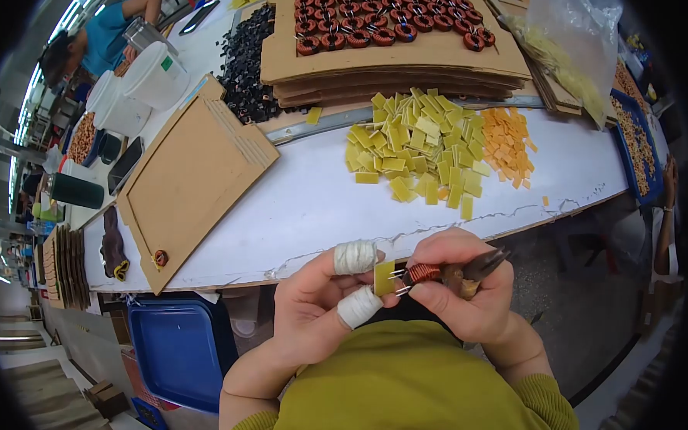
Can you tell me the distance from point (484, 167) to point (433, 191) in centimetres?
8.6

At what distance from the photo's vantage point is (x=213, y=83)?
0.315 meters

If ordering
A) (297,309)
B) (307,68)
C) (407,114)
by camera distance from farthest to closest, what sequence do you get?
(407,114) > (307,68) > (297,309)

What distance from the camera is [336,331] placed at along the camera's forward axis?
0.502 feet

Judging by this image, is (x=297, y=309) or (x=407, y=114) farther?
(x=407, y=114)

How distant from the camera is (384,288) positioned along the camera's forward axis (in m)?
0.159

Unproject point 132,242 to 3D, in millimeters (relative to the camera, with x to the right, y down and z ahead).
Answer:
(-420, 51, 327)

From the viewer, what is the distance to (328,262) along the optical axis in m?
0.152

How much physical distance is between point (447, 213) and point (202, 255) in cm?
35.4

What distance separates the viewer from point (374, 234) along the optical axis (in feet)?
0.939

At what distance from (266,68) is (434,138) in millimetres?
215

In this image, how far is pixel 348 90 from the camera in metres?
0.279

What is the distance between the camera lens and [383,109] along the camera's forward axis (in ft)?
0.897

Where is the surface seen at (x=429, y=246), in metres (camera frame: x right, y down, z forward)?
(0.055, 0.020, 0.145)

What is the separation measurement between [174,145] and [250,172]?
0.180 metres

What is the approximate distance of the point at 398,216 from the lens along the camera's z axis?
0.285 m

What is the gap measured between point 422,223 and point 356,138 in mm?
134

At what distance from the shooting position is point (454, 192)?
0.904ft

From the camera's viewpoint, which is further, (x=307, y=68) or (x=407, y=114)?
(x=407, y=114)

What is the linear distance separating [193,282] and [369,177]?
1.018ft

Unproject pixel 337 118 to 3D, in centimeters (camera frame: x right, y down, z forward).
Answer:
(-0.8, -13.0, 30.2)

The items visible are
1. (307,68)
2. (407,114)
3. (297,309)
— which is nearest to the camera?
(297,309)
